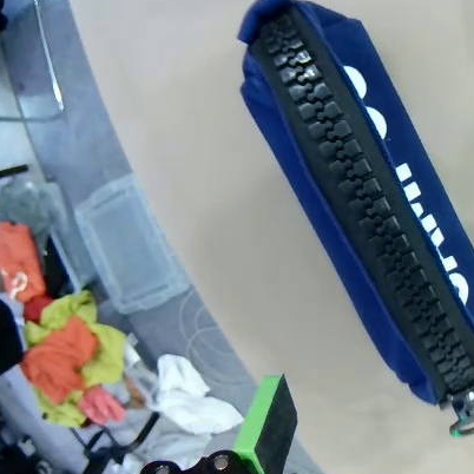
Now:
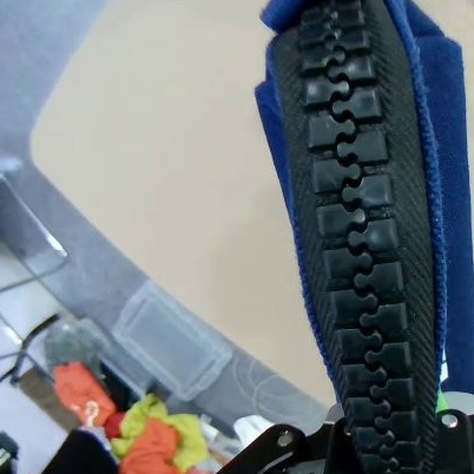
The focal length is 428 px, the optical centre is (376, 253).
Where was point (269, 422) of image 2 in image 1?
[196, 371]
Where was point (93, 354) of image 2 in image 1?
[45, 225]
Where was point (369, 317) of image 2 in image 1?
moved
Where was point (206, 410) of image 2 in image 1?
[137, 331]
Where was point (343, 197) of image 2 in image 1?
moved
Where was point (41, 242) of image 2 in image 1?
[45, 85]
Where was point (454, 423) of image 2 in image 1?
on the gripper
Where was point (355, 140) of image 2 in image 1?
moved
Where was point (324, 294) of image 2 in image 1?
on the gripper
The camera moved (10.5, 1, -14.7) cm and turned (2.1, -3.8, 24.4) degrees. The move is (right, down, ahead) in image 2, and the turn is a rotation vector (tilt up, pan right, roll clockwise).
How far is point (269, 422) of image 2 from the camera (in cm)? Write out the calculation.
Match in image 1: (196, 371)
Lens distortion: too large to triangulate
Estimated depth ≈ 145.4 cm
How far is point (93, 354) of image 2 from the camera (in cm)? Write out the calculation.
Match in image 1: (45, 225)
Lens distortion: too large to triangulate
Estimated depth ≈ 120.8 cm
